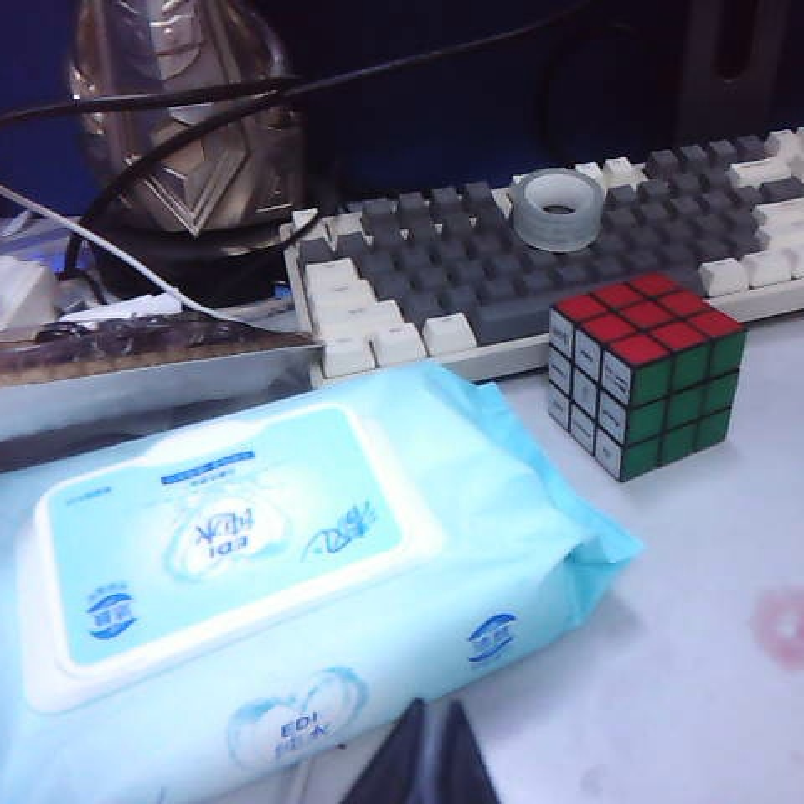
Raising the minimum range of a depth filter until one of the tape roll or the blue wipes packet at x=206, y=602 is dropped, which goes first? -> The blue wipes packet
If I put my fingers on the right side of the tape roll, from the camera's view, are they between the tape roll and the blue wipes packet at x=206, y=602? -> No
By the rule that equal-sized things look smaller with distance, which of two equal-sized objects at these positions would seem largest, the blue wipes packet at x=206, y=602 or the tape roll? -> The blue wipes packet
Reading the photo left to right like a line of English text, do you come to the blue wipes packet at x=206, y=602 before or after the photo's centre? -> Before
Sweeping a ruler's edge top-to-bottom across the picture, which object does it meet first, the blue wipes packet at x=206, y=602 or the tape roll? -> The tape roll
